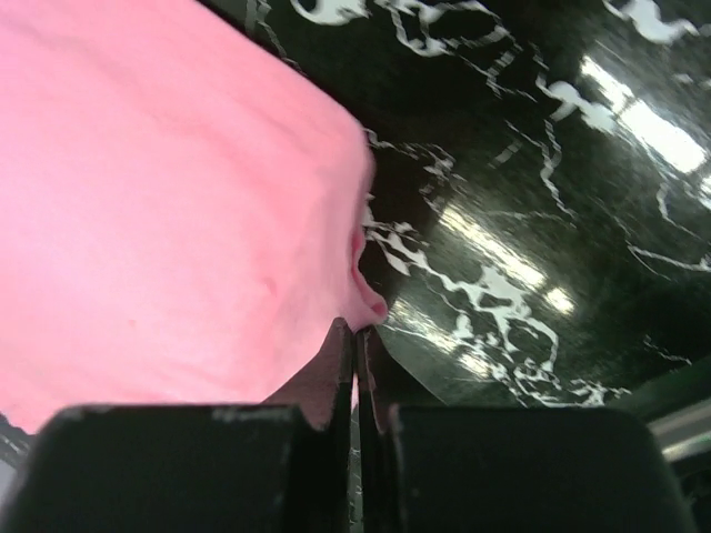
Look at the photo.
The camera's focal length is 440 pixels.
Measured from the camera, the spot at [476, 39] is 6.7 inches away.
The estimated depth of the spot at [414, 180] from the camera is 8.3 inches.
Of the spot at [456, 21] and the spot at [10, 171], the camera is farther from the spot at [10, 171].
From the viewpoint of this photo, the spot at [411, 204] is 8.5 inches away.
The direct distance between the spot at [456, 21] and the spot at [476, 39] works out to 0.4 inches.
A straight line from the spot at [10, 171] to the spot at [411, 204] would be 11.8 inches long.
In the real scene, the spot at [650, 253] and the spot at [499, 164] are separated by 3.0 inches, point to point.
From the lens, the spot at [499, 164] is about 7.6 inches away.
